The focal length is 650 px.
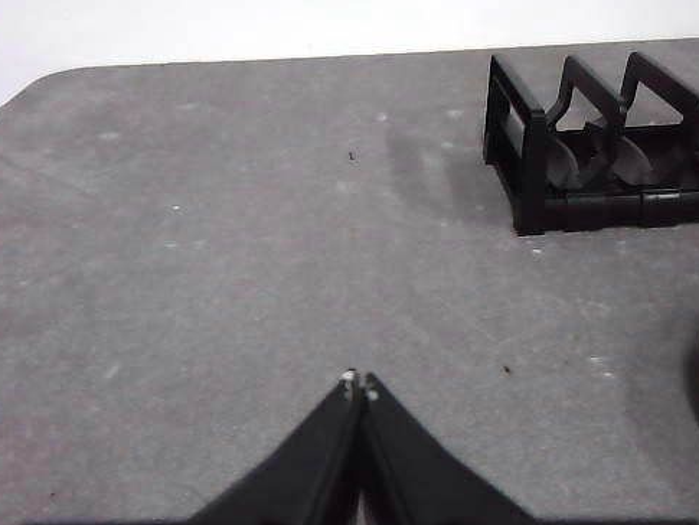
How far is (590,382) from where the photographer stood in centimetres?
29.5

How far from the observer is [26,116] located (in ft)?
2.054

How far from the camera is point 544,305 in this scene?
1.129ft

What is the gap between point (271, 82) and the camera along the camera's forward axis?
2.225 ft

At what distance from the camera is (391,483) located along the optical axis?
0.087m

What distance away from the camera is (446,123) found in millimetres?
565

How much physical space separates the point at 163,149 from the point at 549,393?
1.247ft

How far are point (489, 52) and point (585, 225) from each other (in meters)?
0.392

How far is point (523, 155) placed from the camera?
383 millimetres

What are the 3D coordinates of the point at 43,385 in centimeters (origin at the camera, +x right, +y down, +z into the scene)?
(-14.3, 5.8, 31.0)

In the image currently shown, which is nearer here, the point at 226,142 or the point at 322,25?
the point at 226,142

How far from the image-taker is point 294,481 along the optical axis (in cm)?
8.8

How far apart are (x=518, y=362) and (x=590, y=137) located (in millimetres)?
236

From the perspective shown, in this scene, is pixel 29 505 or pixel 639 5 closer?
pixel 29 505

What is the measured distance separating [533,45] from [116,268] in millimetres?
561

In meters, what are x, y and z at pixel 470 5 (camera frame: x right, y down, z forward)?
(0.135, -0.286, 0.729)

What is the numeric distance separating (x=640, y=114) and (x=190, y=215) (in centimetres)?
38.5

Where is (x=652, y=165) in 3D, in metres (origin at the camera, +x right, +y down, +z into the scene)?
(0.211, -0.068, 0.455)

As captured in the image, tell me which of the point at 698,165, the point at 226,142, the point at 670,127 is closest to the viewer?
the point at 698,165

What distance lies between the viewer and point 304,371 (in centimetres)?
30.9

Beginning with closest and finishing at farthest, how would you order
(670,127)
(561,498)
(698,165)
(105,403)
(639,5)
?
(561,498), (105,403), (698,165), (670,127), (639,5)

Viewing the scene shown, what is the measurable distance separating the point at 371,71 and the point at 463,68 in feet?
0.320

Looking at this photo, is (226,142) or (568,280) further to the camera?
(226,142)
